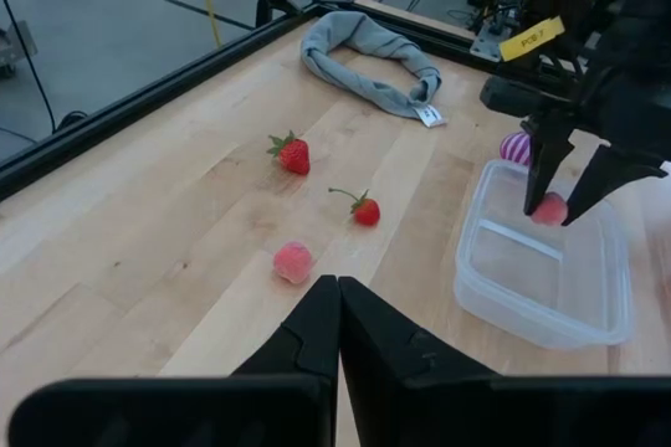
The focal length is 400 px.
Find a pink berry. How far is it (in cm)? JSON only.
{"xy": [293, 256], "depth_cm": 31.4}
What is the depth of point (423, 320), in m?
0.310
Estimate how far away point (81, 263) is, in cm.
30.7
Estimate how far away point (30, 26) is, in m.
2.426
